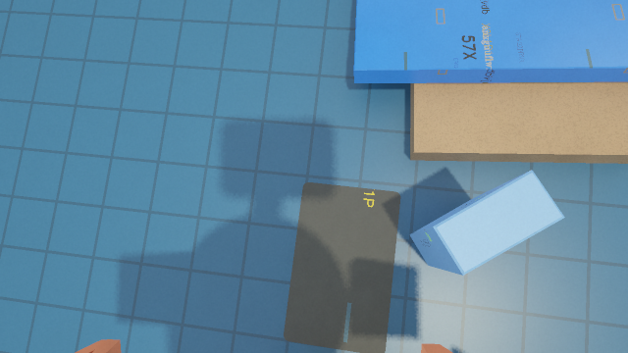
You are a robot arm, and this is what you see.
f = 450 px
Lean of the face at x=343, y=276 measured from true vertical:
90°
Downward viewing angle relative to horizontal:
79°
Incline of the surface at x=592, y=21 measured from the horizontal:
15°
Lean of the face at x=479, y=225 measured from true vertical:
90°
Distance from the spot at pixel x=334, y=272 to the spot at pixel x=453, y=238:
0.10 m
